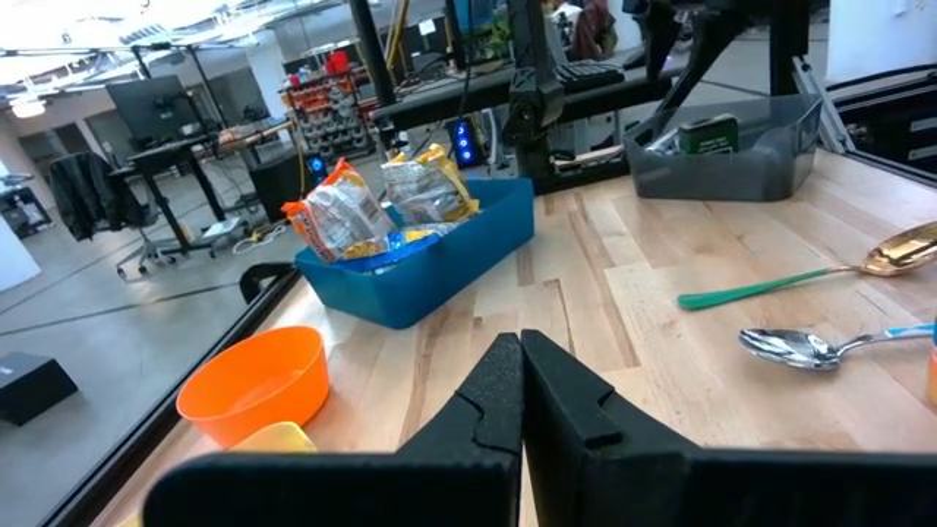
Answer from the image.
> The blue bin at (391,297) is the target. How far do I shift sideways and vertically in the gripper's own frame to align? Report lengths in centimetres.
9.0cm left / 12.8cm down
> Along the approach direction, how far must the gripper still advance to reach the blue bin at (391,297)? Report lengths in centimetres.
Approx. 32.5cm
